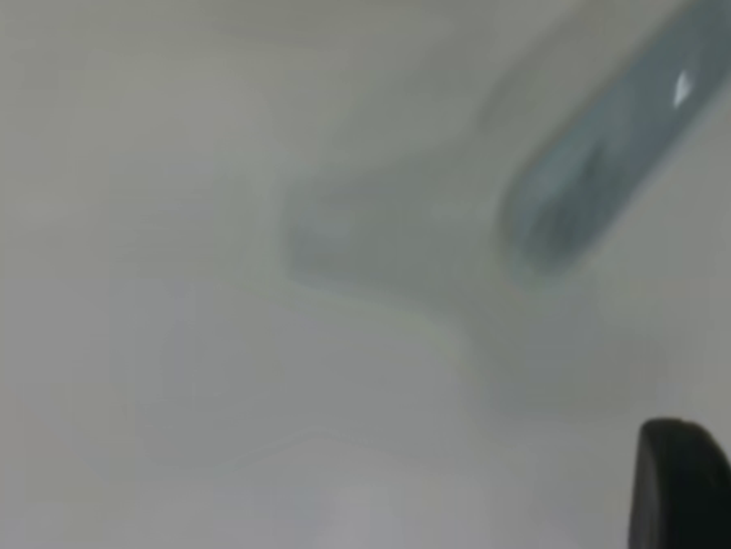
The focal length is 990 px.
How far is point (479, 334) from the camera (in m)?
0.201
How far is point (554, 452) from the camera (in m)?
0.211
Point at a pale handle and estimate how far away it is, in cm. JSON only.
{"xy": [666, 90], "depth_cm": 17.4}
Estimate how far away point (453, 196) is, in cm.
18.8
